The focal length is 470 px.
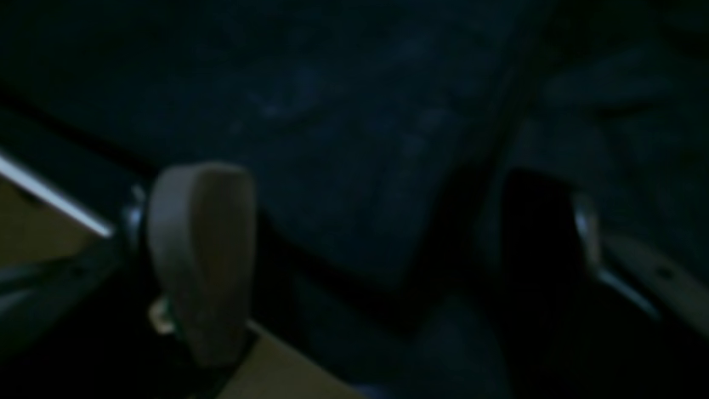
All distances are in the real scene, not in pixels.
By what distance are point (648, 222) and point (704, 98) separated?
4.3 cm

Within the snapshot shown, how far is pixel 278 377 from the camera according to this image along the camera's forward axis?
92.8cm

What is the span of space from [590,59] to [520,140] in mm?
35

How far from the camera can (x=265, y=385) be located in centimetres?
93.0

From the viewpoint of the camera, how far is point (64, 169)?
14.8 cm

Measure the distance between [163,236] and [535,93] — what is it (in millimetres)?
116

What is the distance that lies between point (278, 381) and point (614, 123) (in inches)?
35.89

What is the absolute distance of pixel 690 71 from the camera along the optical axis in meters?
0.141

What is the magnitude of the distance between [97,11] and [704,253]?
20.0cm

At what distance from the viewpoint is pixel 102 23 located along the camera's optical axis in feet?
0.506

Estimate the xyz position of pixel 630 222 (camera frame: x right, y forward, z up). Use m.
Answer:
(0.083, 0.135, -0.007)

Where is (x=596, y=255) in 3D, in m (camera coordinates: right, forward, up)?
(0.037, 0.069, -0.009)

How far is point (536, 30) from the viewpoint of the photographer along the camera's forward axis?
0.468 ft

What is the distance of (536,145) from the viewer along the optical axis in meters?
0.140

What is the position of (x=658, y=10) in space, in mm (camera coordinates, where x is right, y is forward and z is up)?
(94, 143, 58)

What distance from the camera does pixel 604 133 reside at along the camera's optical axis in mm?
140

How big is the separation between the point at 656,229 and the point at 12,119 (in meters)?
0.200

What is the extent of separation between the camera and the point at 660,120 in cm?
13.9
